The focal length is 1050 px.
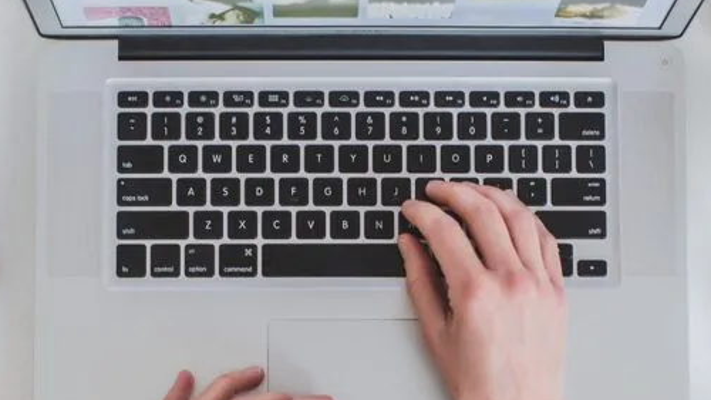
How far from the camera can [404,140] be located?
76 centimetres

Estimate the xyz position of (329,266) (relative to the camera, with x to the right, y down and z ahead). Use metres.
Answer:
(-0.02, 0.05, 0.74)

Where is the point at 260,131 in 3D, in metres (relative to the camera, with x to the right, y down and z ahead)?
(-0.07, -0.05, 0.76)

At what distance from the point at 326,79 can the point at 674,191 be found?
0.86ft

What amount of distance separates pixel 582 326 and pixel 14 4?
0.48 metres

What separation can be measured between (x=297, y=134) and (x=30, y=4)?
0.66ft

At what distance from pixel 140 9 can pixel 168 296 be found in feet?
0.65

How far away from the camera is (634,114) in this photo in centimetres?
76

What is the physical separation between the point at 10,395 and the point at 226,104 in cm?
26

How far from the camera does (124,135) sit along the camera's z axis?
2.47 ft

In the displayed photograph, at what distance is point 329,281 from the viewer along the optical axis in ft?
2.43

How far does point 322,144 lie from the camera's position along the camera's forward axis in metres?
0.75

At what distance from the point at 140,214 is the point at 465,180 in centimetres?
23

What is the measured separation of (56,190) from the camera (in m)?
0.75

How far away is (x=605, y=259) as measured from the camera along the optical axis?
750mm

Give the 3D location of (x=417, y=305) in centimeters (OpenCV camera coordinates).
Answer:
(4, 7, 74)

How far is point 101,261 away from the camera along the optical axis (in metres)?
0.74

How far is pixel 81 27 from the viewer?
754 millimetres
